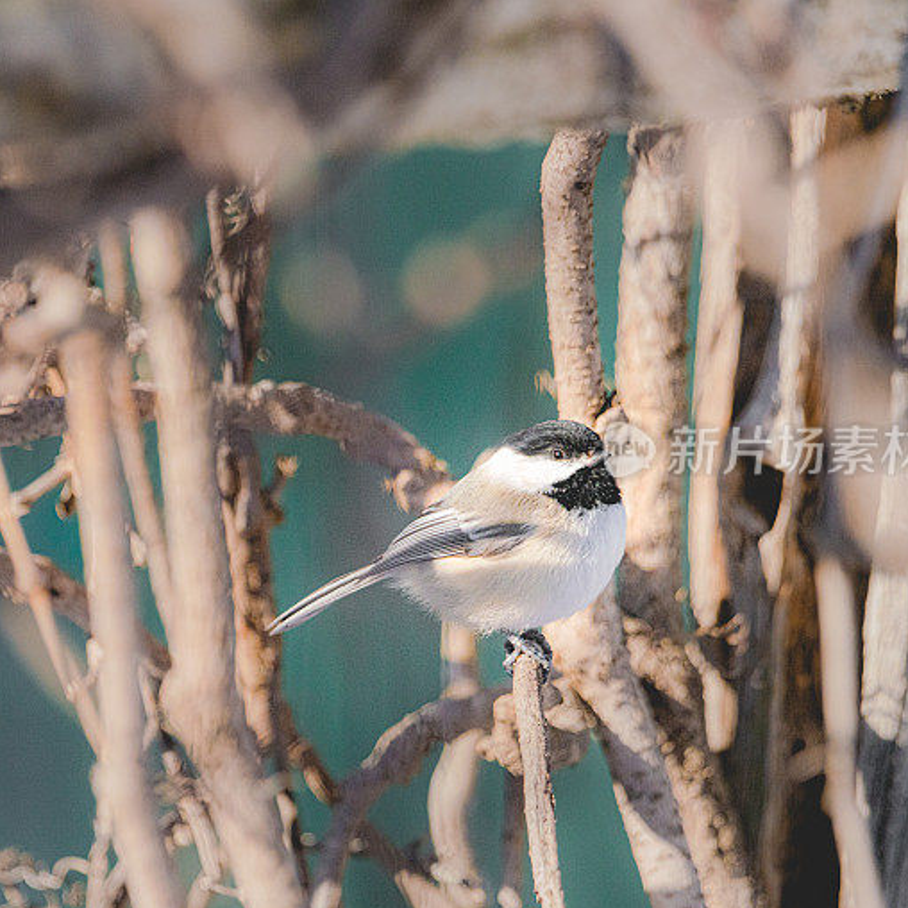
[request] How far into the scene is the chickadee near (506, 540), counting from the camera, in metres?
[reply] 0.394
